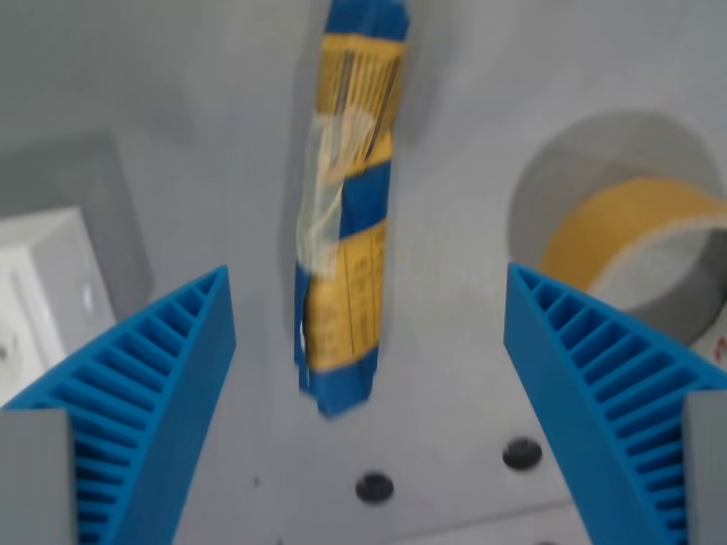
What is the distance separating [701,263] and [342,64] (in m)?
0.17

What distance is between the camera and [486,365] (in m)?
0.30

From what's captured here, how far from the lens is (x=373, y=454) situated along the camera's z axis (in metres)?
0.32

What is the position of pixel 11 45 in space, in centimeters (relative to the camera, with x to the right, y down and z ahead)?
(-12.9, -8.5, 25.1)

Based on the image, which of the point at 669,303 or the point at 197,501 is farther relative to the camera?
the point at 197,501

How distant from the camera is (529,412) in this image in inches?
12.16

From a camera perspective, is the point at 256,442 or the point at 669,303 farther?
the point at 256,442

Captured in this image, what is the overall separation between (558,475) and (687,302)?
0.324 ft

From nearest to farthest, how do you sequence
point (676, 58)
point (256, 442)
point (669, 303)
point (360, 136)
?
1. point (360, 136)
2. point (676, 58)
3. point (669, 303)
4. point (256, 442)

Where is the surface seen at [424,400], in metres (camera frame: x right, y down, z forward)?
(0.025, 0.054, 0.306)

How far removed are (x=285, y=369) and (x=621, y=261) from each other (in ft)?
0.48

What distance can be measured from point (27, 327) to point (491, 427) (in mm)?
194

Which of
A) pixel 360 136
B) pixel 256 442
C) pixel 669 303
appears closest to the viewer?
pixel 360 136

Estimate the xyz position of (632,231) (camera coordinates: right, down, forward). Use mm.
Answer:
(90, -16, 234)

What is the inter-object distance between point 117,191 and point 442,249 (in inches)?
5.15

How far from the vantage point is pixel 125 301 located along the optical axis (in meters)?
0.29

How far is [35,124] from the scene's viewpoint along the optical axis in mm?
261

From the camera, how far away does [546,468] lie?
1.051 ft

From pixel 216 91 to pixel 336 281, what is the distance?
3.32 inches

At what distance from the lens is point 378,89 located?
0.23 meters

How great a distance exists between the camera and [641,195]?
0.841 ft

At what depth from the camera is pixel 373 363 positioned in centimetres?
27.7
